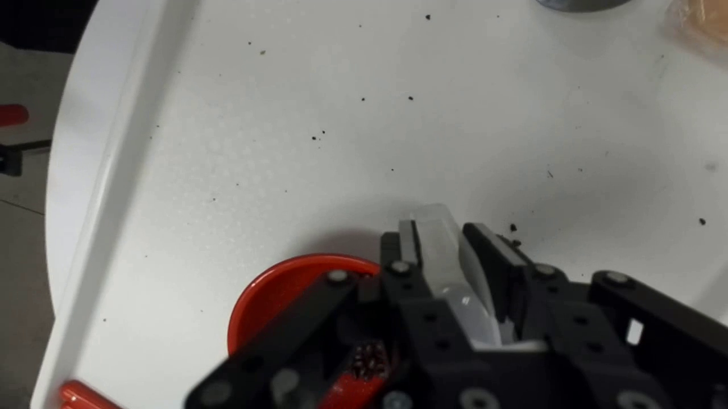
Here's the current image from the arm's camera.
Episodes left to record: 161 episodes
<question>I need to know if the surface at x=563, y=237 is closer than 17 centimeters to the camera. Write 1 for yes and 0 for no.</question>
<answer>0</answer>
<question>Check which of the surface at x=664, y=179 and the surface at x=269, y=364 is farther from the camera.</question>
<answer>the surface at x=664, y=179</answer>
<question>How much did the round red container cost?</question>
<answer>I can't tell its price from the photo.</answer>
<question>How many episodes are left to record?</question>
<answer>161 episodes</answer>
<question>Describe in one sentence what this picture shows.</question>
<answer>A black jointed gripper reaches over a white surface scattered with dark crumbs, with a round red container beneath it.</answer>
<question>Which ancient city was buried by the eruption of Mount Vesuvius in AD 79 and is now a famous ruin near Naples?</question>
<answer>The city was Pompeii.</answer>
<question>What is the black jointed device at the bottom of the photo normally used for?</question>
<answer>Gripping and moving objects</answer>
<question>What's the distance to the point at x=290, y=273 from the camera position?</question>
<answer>approx. 31.2 centimeters</answer>
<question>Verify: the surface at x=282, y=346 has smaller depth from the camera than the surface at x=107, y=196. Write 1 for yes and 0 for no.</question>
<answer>1</answer>
